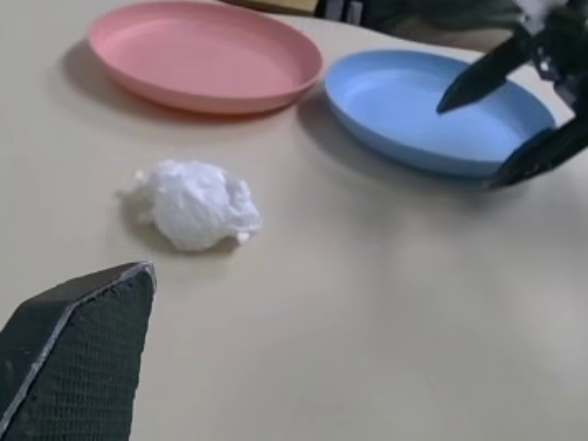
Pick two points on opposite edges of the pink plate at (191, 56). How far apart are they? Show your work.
Actual size ≈ 18.2 cm
Edge pixels: (92, 46), (320, 69)
Apparent size = √((320 - 92)² + (69 - 46)²) = 229 px
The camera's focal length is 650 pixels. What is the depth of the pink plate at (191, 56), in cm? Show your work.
Distance = focal length × actual size / apparent size = 650 × 18.2 / 229 = 51.7 cm
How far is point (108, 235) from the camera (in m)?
0.35
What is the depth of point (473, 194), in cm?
44.9
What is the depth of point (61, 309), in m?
0.07
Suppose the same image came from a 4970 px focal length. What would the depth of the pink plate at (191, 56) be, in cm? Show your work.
Distance = focal length × actual size / apparent size = 4970 × 18.2 / 229 = 395.0 cm
